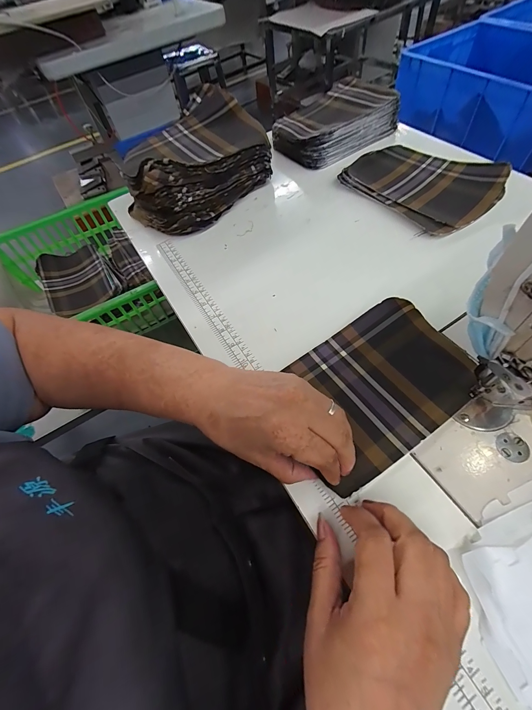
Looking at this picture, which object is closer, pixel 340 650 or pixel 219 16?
pixel 340 650

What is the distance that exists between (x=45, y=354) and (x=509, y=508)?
399 mm

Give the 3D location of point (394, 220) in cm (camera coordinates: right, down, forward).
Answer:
(18.0, -18.8, 41.5)

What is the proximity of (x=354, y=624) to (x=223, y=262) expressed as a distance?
38.5cm

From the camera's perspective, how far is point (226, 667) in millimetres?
262

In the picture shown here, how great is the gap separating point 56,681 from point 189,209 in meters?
0.452

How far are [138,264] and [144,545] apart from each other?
0.585 m

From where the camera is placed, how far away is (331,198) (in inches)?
18.32

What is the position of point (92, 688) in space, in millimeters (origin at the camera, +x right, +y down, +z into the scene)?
(-85, 163, 146)

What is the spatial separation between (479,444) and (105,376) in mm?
328

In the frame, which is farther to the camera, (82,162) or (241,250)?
(82,162)

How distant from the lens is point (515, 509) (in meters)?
0.228

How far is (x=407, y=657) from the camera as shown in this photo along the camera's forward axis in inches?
5.96

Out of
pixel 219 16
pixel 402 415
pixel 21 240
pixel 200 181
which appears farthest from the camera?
pixel 219 16

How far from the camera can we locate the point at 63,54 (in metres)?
1.071

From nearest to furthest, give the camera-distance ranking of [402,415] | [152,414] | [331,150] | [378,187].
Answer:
[152,414] → [402,415] → [378,187] → [331,150]

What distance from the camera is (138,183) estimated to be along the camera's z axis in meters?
0.396

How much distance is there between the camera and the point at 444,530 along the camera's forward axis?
22.8cm

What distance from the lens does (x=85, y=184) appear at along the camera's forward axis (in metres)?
1.952

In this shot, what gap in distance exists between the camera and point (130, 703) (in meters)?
0.154

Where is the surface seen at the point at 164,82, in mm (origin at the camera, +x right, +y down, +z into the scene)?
(-494, -1329, 1453)

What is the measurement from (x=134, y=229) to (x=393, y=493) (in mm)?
507

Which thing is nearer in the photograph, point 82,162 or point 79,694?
point 79,694
